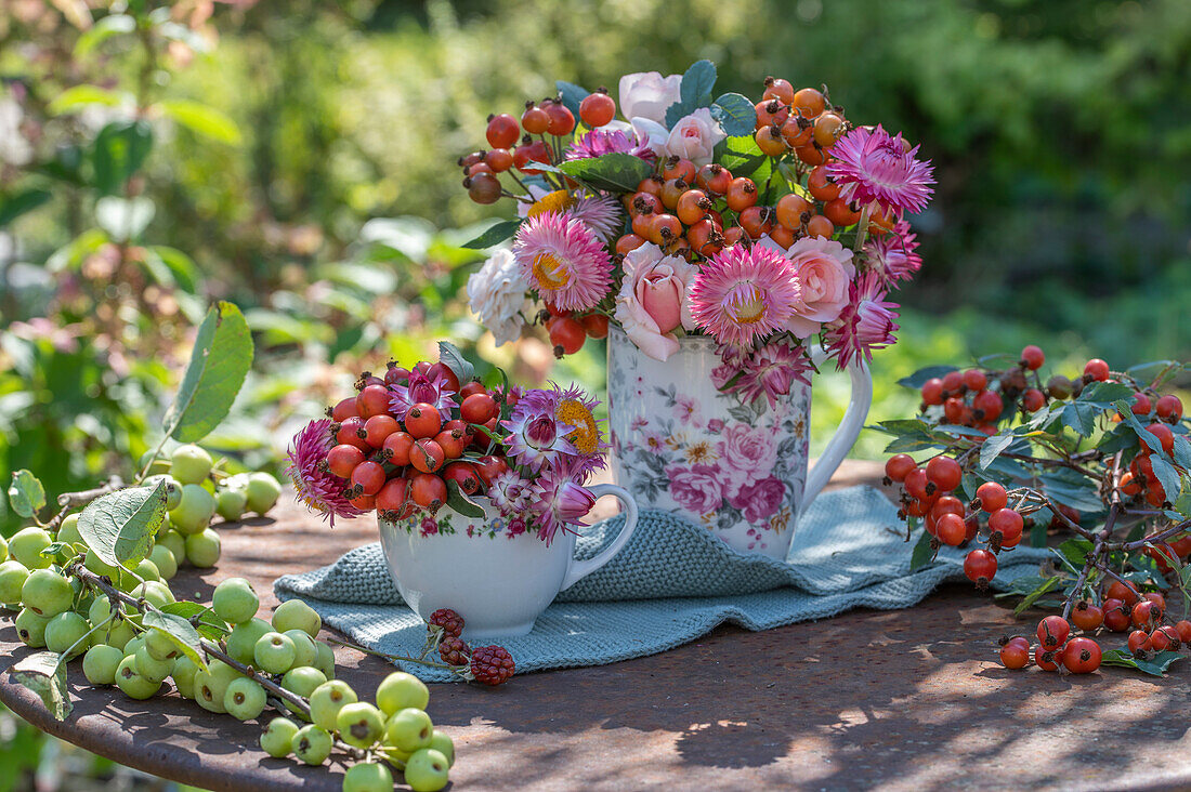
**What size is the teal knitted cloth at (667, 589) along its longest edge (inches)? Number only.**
11.6

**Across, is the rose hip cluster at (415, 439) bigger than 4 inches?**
No.

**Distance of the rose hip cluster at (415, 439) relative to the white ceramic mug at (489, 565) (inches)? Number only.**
2.1

